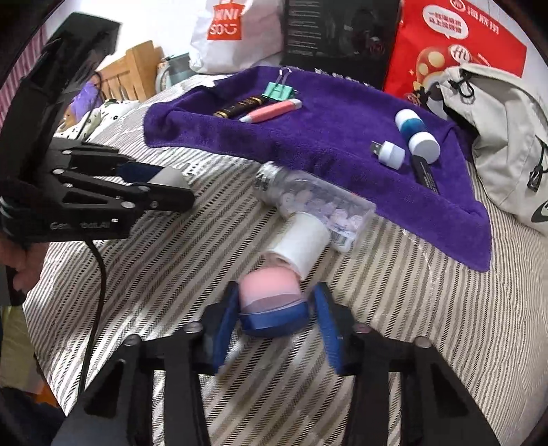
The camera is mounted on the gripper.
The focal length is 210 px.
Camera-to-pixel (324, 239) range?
0.118 metres, roughly.
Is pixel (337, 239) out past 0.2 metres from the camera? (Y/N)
N
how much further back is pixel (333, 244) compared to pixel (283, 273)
Approximately 0.022 metres.
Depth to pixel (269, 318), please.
Pixel (269, 318) sits about 0.096 metres away.
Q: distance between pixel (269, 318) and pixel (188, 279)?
Just about 0.063 metres.
